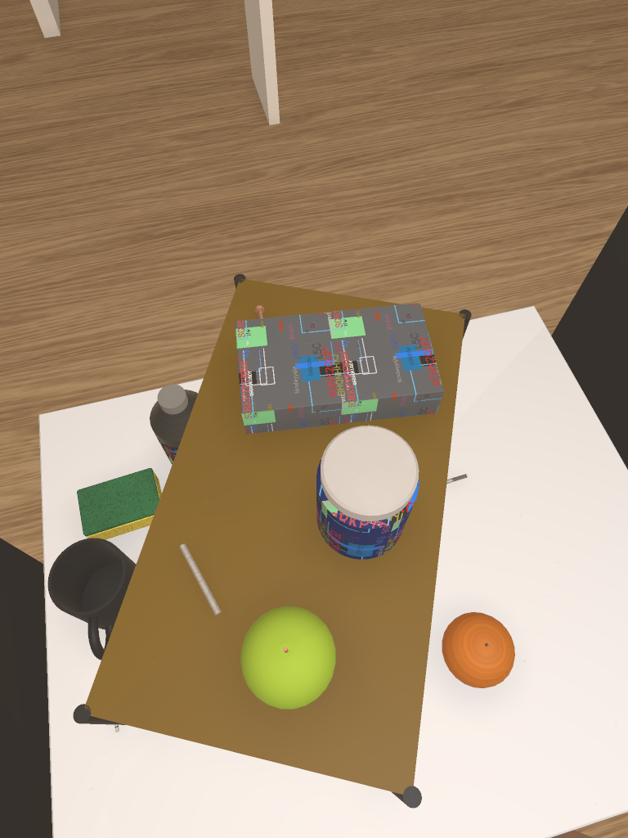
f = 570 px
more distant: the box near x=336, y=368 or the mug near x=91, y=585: The mug
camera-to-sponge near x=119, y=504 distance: 656 millimetres
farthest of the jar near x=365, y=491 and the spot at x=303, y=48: The spot at x=303, y=48
